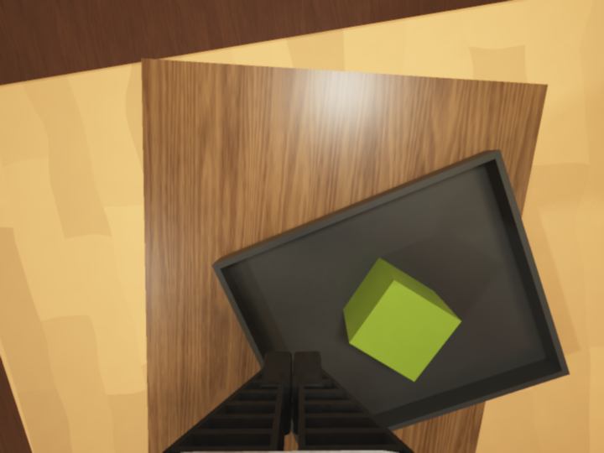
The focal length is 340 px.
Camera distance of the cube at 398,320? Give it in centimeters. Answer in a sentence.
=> From where the picture was taken, the cube at 398,320 is about 19.0 centimeters away.
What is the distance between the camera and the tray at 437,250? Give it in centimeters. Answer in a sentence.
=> In this image, the depth of the tray at 437,250 is roughly 22.7 centimeters.
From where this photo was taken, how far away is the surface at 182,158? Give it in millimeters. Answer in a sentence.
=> In this image, the depth of the surface at 182,158 is roughly 226 millimeters.
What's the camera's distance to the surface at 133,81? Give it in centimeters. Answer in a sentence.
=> The camera sees the surface at 133,81 at a depth of 21.9 centimeters.
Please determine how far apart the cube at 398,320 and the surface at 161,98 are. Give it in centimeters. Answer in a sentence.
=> The Euclidean distance from the cube at 398,320 to the surface at 161,98 measures 20.1 centimeters.
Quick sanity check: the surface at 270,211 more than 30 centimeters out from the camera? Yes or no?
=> no
